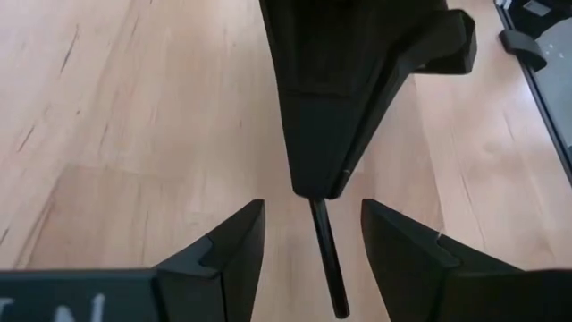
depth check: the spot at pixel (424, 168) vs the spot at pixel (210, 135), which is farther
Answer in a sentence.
Ranking the spot at pixel (424, 168) and the spot at pixel (210, 135) by depth, the farther comes out as the spot at pixel (424, 168).

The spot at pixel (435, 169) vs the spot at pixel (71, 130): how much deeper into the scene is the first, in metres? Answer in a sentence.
The spot at pixel (435, 169) is more remote from the camera than the spot at pixel (71, 130) by 0.070 m.

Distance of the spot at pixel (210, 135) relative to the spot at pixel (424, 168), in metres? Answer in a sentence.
distance from the spot at pixel (424, 168) to the spot at pixel (210, 135) is roughly 0.128 m

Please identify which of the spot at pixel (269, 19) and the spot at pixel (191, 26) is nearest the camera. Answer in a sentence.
Of the spot at pixel (269, 19) and the spot at pixel (191, 26), the lower depth value goes to the spot at pixel (269, 19).

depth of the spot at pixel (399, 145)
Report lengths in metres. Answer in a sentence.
In this image, the depth of the spot at pixel (399, 145) is roughly 0.176 m.

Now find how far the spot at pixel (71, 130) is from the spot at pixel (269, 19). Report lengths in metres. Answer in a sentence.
The straight-line distance between the spot at pixel (269, 19) and the spot at pixel (71, 130) is 0.086 m.

